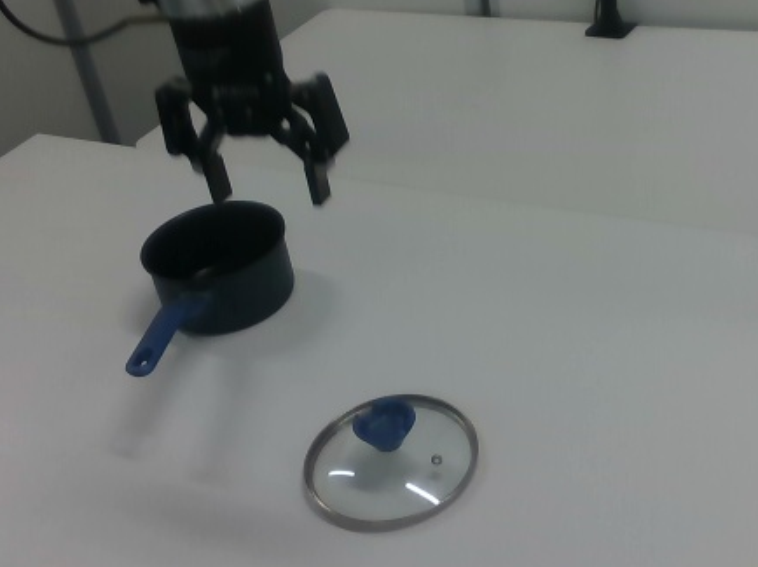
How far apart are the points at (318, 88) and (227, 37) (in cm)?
7.6
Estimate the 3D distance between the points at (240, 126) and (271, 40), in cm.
7.6
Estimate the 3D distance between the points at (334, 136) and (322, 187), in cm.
4.5
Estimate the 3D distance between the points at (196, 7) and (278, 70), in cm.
8.1
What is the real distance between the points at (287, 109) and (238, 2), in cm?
9.4
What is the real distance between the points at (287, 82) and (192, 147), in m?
0.107
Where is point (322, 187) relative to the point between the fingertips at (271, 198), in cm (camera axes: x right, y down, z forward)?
4.5, -0.7, -3.1
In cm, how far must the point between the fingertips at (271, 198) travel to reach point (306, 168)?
5.8
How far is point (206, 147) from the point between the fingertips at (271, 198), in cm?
6.6
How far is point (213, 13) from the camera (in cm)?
75.9
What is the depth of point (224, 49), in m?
0.766
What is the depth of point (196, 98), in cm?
82.5
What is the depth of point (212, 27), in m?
0.757
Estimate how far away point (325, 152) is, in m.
0.811
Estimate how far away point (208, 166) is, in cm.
85.8
